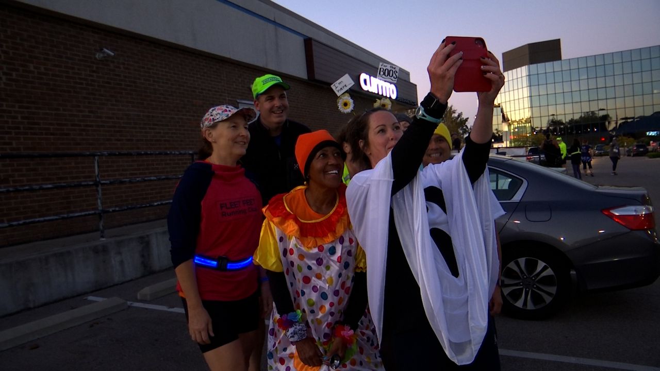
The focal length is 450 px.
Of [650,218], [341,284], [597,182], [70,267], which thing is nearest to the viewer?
[341,284]

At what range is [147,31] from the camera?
923cm

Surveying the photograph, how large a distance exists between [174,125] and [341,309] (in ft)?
28.9

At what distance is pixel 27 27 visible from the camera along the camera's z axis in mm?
7227

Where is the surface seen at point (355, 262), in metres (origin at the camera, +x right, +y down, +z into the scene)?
(0.12, 0.38, 2.19)

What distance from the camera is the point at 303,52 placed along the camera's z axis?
50.1 ft

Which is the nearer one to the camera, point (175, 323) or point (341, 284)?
point (341, 284)

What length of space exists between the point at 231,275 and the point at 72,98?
7085 mm

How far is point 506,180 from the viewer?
483cm

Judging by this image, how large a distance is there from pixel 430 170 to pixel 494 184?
3.37m

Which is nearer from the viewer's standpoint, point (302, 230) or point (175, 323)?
point (302, 230)

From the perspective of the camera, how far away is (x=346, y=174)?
364 cm

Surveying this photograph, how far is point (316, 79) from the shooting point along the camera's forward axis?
15438mm

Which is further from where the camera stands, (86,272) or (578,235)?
(86,272)

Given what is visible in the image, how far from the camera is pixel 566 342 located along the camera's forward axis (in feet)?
12.9

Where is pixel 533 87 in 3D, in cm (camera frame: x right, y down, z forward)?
(3572, -1720, 7875)

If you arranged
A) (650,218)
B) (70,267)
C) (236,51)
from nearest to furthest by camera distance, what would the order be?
(650,218), (70,267), (236,51)

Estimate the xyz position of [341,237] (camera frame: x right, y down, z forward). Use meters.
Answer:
(0.06, 0.25, 2.17)

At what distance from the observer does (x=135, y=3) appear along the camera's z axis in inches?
354

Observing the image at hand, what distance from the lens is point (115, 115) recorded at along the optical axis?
28.4 feet

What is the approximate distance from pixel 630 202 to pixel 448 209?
11.6 ft

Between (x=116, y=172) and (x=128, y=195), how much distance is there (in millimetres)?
505

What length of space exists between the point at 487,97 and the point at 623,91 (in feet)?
289
